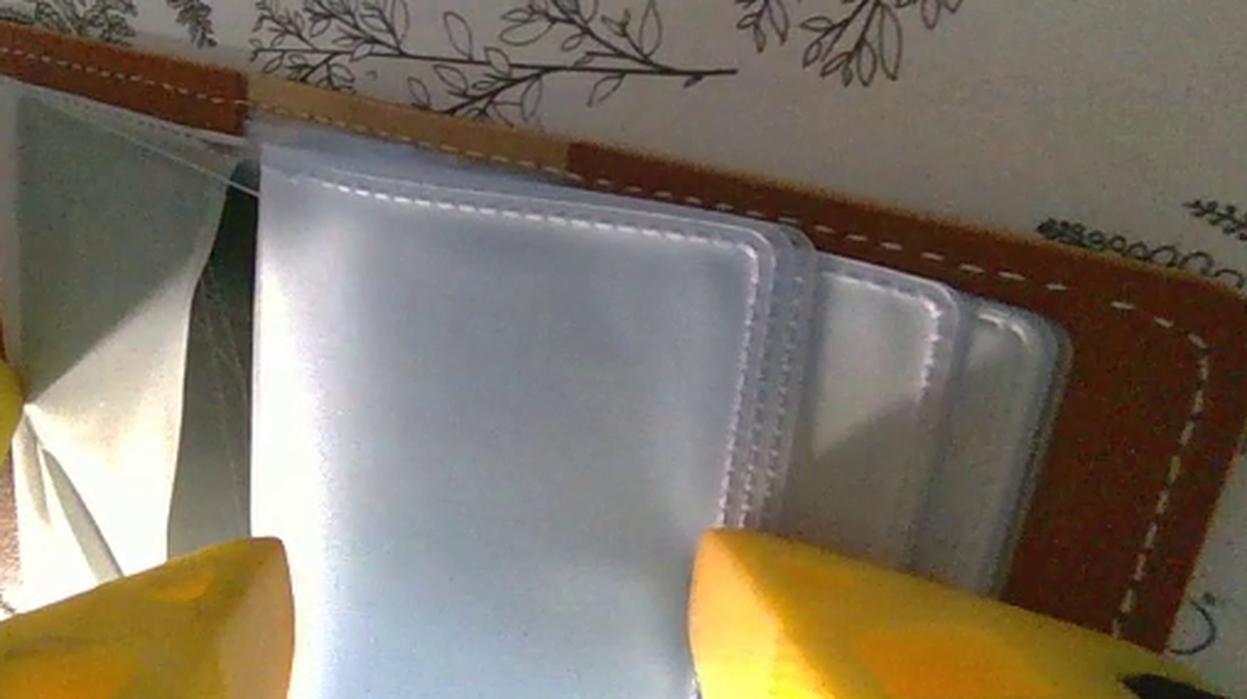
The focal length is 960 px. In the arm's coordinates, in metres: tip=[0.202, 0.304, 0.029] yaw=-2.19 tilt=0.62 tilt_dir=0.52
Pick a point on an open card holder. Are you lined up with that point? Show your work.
Open card holder: at (1142, 442)
Going straight down, the gripper lands at: (539, 547)
Offset right in the picture ≈ 0.051 m
Offset up in the picture ≈ 0.020 m
Picture right, in the arm's axes = (cos(yaw), sin(yaw)) = (cos(-2.19), sin(-2.19)) = (-0.580, -0.814)
Picture up, in the arm's axes = (-sin(yaw), cos(yaw)) = (0.814, -0.580)
Move = offset right × picture right + offset up × picture up = 0.051 × (-0.580, -0.814) + 0.020 × (0.814, -0.580) = (-0.013, -0.053) m
Goal = tip + move = (0.202, 0.304) + (-0.013, -0.053) = (0.189, 0.251) m
Distance to move = √((-0.013)² + (-0.053)²) = 0.055 m
Lined up (within 0.02 m)? 0.055 ≥ 0.02, so no
